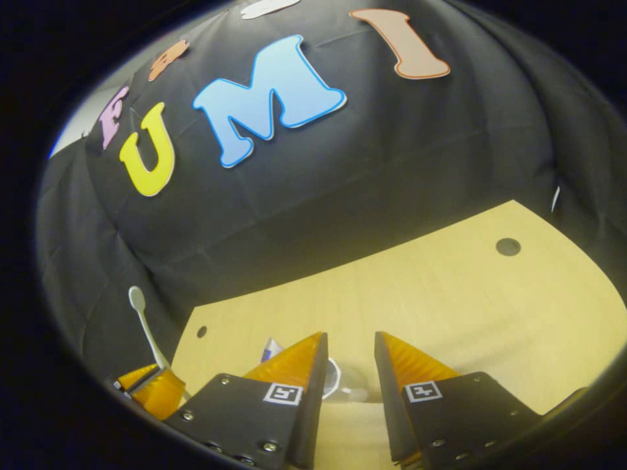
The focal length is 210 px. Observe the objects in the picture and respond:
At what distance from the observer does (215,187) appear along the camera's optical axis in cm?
55.1

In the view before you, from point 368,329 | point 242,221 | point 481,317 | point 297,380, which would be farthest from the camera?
point 242,221

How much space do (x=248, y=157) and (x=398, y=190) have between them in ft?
1.25

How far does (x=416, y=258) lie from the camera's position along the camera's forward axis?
16.13 inches

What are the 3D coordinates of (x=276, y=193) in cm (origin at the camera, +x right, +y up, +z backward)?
(-9.6, 11.9, -52.2)

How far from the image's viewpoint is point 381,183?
0.45 metres

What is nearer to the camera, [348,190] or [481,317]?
[481,317]

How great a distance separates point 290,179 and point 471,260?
1.479 feet

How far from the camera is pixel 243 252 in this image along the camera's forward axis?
2.161 feet

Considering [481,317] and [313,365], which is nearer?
[313,365]

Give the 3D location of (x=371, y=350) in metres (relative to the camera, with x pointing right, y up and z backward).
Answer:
(0.085, -0.211, -0.279)

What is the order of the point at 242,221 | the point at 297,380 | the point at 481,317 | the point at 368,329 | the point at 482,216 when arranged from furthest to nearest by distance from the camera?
the point at 242,221, the point at 482,216, the point at 368,329, the point at 481,317, the point at 297,380

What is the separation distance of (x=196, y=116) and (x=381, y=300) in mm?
701

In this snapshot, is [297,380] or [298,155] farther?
[298,155]

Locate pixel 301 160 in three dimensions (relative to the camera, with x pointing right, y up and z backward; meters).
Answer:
(-0.033, 0.194, -0.459)

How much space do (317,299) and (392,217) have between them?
0.29 m

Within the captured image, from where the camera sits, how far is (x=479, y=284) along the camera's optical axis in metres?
0.26

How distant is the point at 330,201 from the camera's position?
1.646 feet

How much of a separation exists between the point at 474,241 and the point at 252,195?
0.56 metres

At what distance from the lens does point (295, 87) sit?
35.0 cm

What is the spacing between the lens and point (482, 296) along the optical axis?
0.798 ft

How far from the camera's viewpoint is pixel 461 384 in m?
0.05

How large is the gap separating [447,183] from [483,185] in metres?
0.12
